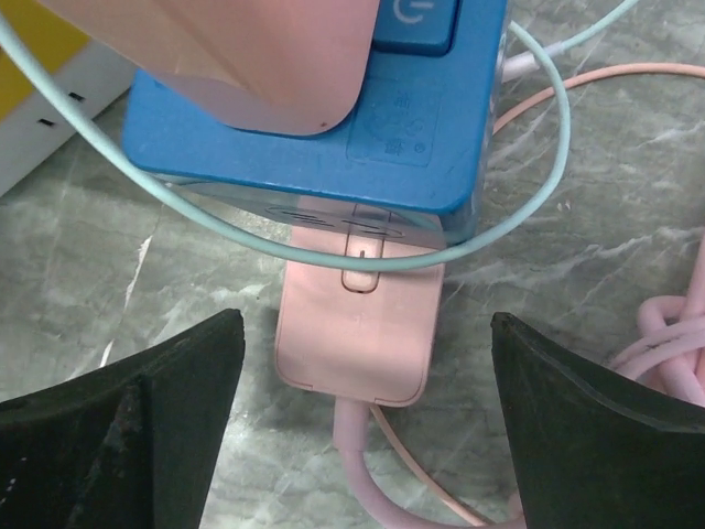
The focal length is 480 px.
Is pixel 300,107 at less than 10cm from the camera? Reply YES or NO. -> YES
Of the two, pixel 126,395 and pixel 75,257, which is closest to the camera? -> pixel 126,395
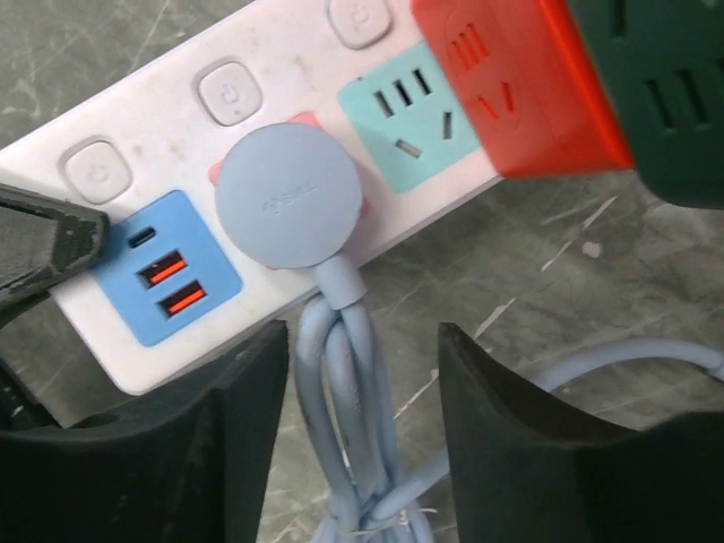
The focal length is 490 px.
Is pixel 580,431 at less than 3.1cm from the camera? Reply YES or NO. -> NO
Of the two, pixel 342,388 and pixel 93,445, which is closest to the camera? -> pixel 93,445
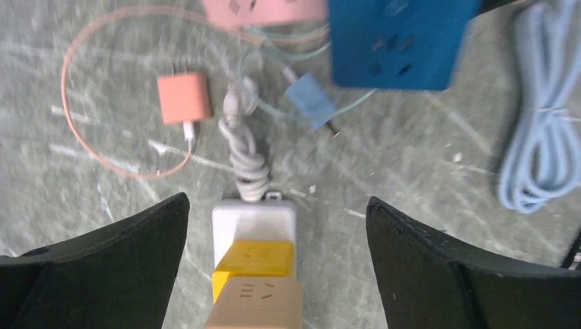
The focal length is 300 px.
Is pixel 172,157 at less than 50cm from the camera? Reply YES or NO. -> YES
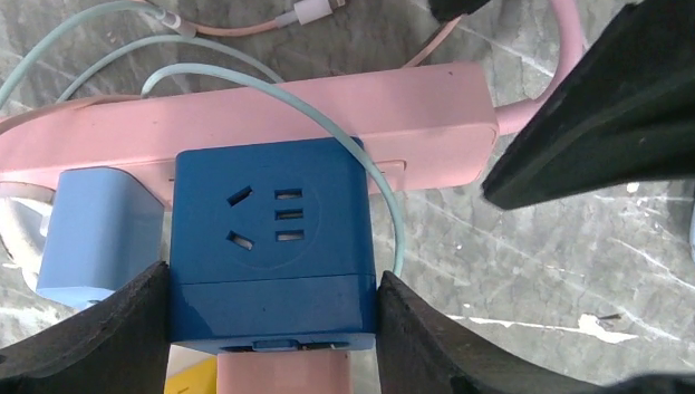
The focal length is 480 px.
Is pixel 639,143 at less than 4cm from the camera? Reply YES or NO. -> NO
